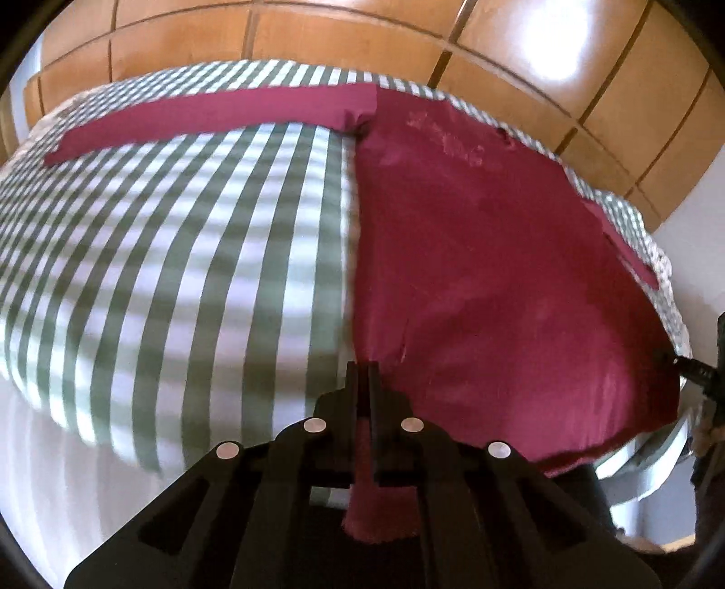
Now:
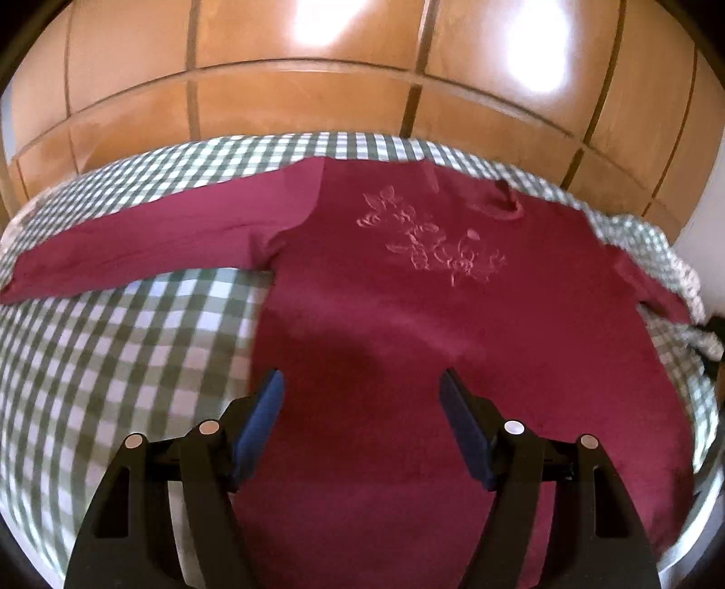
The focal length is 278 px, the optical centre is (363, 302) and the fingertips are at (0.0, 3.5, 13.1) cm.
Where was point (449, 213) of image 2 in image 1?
[464, 134]
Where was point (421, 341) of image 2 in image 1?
[457, 188]
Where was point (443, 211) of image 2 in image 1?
[460, 132]
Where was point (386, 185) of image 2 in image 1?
[421, 109]
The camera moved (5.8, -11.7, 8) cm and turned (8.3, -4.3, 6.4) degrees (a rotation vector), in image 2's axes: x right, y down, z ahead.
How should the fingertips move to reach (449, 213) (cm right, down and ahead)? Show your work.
Match in image 1: (464, 134)
Lens distortion: too large to triangulate
Depth: about 27.1 cm
Right of the camera: about 9.0 cm
Down from the camera: about -9.3 cm
From the fingertips = (right, down, depth) - fingertips = (9.0, -9.3, 27.1) - (0.0, 3.5, 13.1) = (9.0, -12.8, 14.0) cm
Is that point where the fingertips would close? no
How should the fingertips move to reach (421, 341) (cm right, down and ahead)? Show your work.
Match in image 1: (457, 188)
Lens distortion: too large to triangulate
Depth: about 18.3 cm
Right of the camera: about 3.9 cm
Down from the camera: about 2.7 cm
From the fingertips = (right, down, depth) - fingertips = (3.9, 2.7, 18.3) - (0.0, 3.5, 13.1) = (3.9, -0.8, 5.2) cm
Is that point where the fingertips would close? no
